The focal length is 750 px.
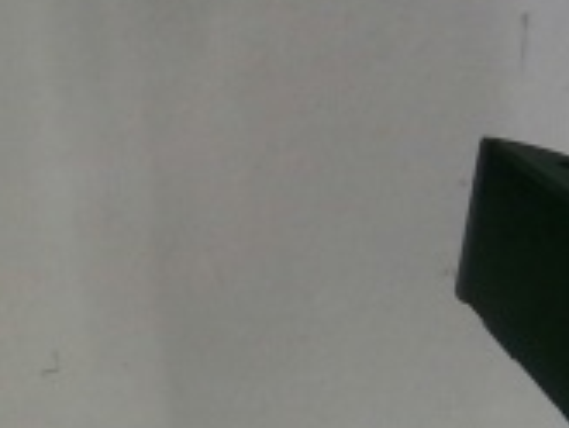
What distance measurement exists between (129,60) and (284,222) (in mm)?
62

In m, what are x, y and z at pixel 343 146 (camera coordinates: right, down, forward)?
(0.015, -0.018, 0.208)

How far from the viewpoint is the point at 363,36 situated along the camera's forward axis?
0.198 meters

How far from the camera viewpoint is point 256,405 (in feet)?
0.762

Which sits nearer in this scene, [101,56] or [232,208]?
[101,56]

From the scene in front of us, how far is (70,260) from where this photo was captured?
0.203 meters

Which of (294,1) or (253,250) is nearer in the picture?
(294,1)

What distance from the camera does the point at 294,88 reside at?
7.82 inches

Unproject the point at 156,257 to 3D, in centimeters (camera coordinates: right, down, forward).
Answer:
(-3.5, 1.2, 20.8)

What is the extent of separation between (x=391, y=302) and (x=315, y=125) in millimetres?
58

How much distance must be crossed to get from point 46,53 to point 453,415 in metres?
0.161

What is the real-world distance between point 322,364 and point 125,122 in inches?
3.65

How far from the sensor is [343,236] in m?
0.217

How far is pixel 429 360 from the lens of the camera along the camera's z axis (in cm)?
23.8

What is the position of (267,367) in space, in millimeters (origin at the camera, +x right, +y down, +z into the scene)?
(-6, 44, 228)

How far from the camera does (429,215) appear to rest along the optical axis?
0.221 m

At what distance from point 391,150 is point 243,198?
0.041 m

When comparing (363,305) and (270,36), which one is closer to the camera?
(270,36)

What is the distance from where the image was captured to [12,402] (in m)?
0.215

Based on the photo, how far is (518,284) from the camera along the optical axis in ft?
0.330

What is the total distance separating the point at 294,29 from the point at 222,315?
0.083 m

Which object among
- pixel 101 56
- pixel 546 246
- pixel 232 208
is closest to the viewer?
pixel 546 246

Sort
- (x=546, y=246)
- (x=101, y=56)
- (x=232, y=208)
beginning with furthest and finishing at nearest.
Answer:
(x=232, y=208) → (x=101, y=56) → (x=546, y=246)
